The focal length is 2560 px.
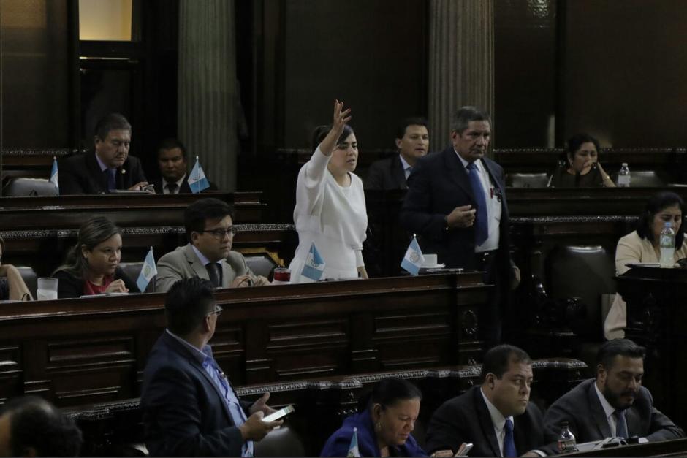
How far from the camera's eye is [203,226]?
10.1m

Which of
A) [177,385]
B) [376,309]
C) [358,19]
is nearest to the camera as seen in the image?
[177,385]

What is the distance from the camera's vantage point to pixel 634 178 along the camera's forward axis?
2172 cm

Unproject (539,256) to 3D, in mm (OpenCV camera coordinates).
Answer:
(1113, 154, 14602)

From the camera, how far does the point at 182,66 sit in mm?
18422

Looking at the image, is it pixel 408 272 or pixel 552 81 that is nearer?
pixel 408 272

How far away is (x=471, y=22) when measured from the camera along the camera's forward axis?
18.2m

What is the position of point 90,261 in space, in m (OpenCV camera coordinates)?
(-1.01, 0.13, 10.25)

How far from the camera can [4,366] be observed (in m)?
8.62

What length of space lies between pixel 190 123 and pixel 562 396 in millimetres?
8800

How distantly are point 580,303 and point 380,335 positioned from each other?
116 inches

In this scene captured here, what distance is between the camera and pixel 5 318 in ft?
28.5

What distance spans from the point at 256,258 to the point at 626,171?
711 centimetres

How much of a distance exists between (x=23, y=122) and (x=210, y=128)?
212cm

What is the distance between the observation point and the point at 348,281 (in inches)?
416

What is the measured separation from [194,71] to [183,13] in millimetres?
438

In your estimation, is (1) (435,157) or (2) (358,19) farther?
(2) (358,19)

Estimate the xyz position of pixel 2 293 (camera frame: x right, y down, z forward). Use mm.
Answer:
(-1358, 256, 10211)

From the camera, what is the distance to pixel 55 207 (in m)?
13.1

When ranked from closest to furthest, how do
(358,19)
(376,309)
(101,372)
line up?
(101,372) < (376,309) < (358,19)

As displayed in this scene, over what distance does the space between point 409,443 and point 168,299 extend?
99 centimetres

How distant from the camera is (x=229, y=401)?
807cm
